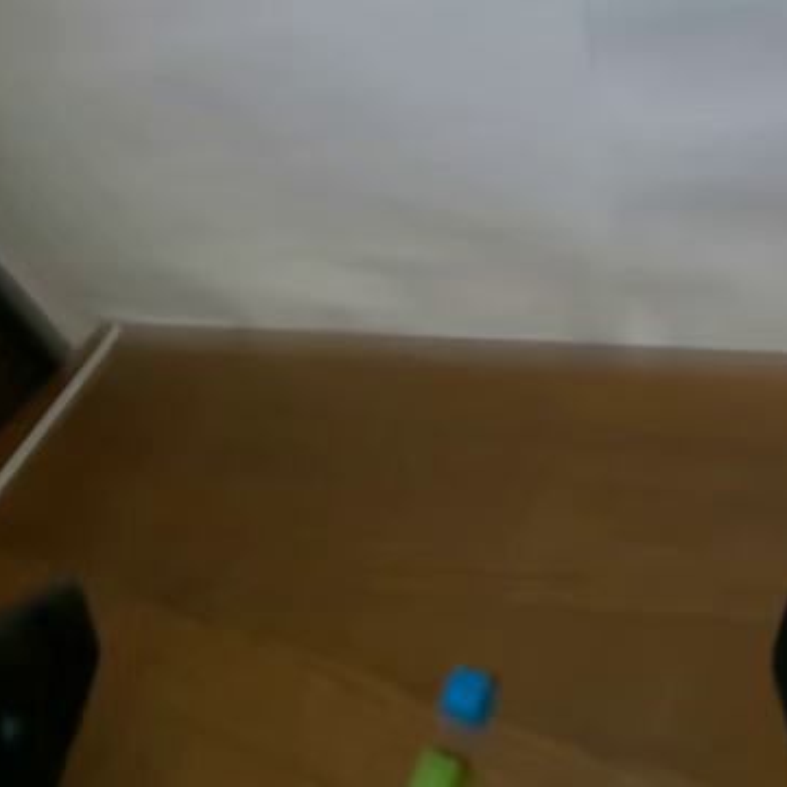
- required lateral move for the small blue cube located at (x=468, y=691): right
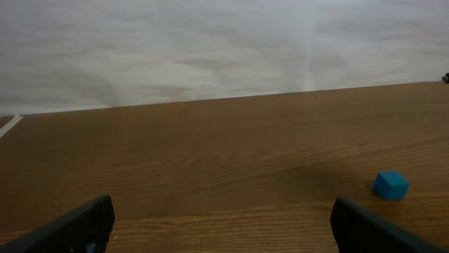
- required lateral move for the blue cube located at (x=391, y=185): right
